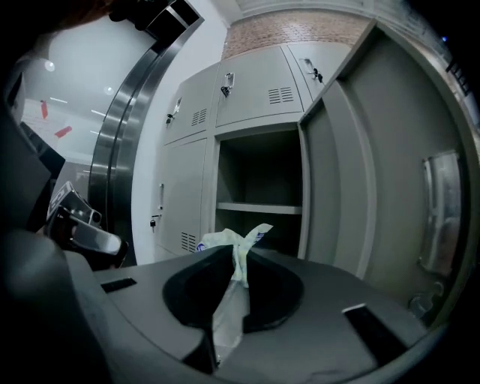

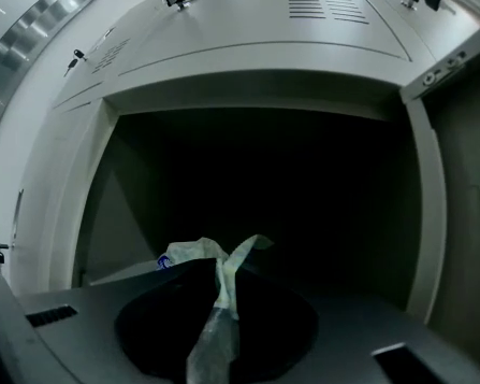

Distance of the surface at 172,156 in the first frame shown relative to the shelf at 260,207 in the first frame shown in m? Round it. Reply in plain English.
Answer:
The actual distance between the shelf at 260,207 in the first frame shown and the surface at 172,156 in the first frame shown is close to 0.40m.
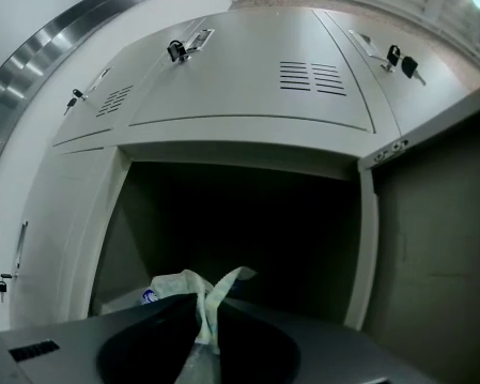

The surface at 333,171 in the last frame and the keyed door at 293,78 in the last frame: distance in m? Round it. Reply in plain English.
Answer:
The actual distance between the surface at 333,171 in the last frame and the keyed door at 293,78 in the last frame is close to 0.11m.
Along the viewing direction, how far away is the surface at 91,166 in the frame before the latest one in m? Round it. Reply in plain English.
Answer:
From the lens, the surface at 91,166 in the frame before the latest one is about 0.12m away.
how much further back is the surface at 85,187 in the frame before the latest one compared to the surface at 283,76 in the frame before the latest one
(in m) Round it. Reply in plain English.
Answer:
Relative to the surface at 283,76 in the frame before the latest one, the surface at 85,187 in the frame before the latest one is further back by 0.04m.
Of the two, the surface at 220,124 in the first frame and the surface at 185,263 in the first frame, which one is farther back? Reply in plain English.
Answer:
Seen from the camera, of the surface at 220,124 in the first frame and the surface at 185,263 in the first frame the further one is the surface at 220,124 in the first frame.
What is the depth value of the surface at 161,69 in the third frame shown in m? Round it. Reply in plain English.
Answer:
The surface at 161,69 in the third frame shown appears at a camera distance of 0.22m.
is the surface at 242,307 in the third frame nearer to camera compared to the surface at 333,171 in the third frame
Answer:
Yes.
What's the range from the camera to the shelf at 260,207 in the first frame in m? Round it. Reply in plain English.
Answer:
The shelf at 260,207 in the first frame is at a depth of 0.32m.
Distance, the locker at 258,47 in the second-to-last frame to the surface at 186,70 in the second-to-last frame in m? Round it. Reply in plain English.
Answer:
The actual distance between the locker at 258,47 in the second-to-last frame and the surface at 186,70 in the second-to-last frame is close to 0.05m.
